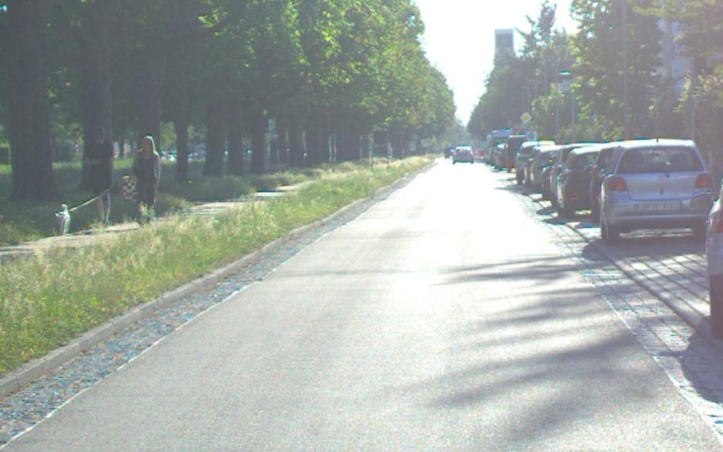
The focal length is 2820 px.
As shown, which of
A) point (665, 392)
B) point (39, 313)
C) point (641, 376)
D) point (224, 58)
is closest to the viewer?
point (665, 392)

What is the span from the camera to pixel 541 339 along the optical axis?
21616 mm

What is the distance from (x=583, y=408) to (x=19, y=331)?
5.12 m

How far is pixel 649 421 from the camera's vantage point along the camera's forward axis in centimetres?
1561

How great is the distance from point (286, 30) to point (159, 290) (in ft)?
169

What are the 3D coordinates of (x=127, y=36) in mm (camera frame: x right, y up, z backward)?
(-5701, 4578, -68883)

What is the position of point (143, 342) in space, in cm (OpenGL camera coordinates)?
(-172, -91, -2235)

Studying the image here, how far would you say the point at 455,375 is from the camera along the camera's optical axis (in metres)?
18.5

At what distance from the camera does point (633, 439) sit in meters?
14.7

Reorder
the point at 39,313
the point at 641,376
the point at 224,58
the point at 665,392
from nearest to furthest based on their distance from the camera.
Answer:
the point at 665,392, the point at 641,376, the point at 39,313, the point at 224,58

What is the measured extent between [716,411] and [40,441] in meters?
4.02

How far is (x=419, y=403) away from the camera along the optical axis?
1667cm

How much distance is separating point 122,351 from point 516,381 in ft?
14.6

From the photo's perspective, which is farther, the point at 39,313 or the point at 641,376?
the point at 39,313

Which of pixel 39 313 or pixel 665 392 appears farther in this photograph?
pixel 39 313

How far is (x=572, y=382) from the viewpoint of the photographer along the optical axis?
18127 millimetres

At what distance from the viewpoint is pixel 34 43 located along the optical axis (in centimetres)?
5887

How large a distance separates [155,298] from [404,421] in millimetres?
10840

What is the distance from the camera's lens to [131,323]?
77.3 feet

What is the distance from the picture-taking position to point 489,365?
19.2 metres

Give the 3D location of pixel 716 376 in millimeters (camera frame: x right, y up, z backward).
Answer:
(2350, -993, -18624)

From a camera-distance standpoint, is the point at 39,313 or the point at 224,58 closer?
the point at 39,313

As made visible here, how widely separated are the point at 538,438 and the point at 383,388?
2.92 meters
